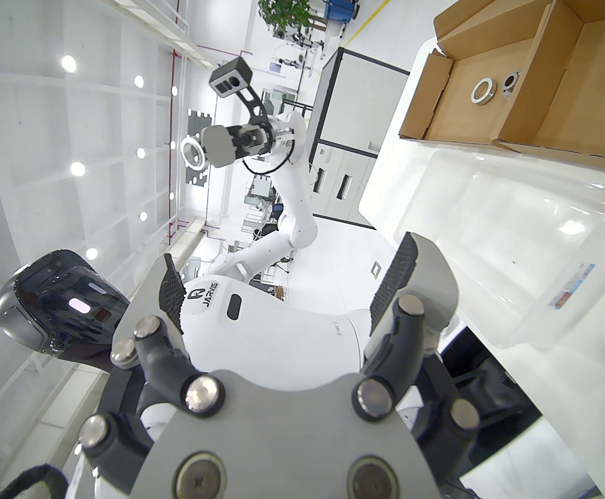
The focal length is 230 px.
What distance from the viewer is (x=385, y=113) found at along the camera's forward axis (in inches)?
39.31

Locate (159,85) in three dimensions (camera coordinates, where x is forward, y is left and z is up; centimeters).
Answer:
(484.0, 287.8, 348.4)

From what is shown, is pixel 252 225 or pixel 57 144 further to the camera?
pixel 252 225

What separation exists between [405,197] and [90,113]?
4.896 metres

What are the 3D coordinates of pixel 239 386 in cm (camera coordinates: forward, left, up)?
(5.8, 1.3, -3.7)

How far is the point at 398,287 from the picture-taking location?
0.082 metres

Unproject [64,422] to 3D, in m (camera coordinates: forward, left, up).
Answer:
(3.109, 3.379, -2.699)

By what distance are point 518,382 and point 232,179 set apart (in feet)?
20.855

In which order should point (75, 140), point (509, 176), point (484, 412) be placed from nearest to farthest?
point (509, 176)
point (484, 412)
point (75, 140)

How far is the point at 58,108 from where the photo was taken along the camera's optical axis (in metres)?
2.949

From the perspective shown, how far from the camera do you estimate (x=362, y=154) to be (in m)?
1.059

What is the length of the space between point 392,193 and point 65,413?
207.79 inches

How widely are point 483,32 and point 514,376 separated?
62.5 centimetres

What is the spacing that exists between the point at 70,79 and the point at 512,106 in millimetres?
4845

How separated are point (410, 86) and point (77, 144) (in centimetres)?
467.1

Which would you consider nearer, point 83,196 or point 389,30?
point 389,30

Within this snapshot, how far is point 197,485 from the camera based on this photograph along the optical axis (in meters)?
0.042

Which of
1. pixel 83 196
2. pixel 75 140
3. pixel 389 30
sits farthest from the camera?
pixel 83 196

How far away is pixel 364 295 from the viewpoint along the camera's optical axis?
2385mm

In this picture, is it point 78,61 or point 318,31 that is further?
point 318,31

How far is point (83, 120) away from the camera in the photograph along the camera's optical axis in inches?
132.75

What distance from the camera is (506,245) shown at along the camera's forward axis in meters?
0.342

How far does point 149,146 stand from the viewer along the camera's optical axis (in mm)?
4974
